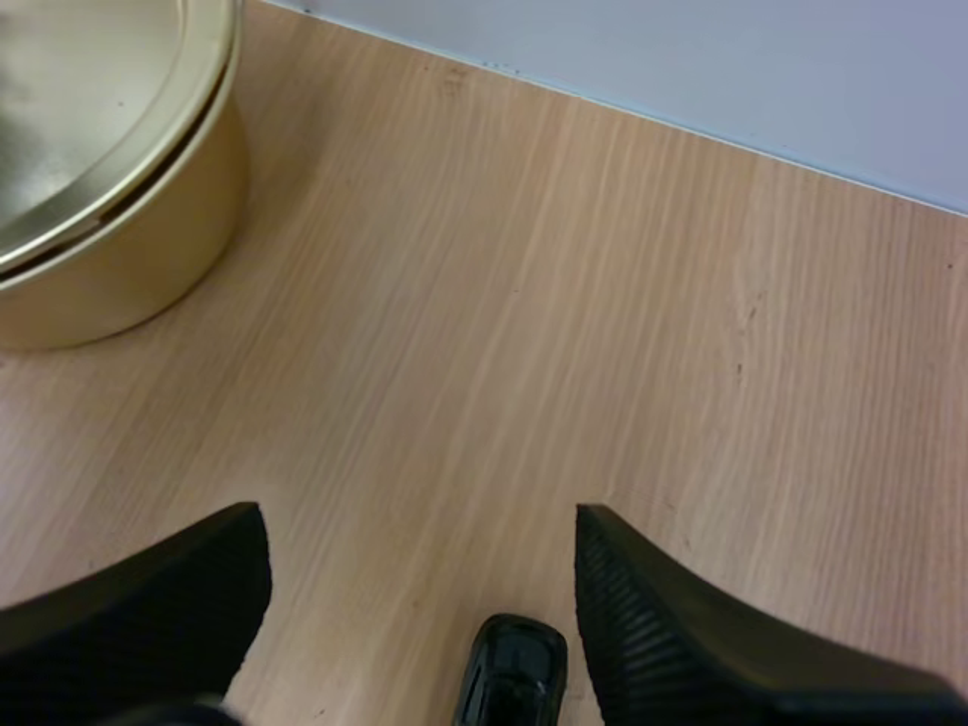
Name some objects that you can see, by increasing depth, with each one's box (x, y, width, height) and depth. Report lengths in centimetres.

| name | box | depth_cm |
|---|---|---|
| black glossy object | [575, 505, 393, 221] | 7.3 |
| black glossy object | [0, 504, 271, 222] | 8.5 |
| gold metal pot | [0, 0, 248, 348] | 14.8 |
| black glossy object | [454, 614, 113, 112] | 15.7 |

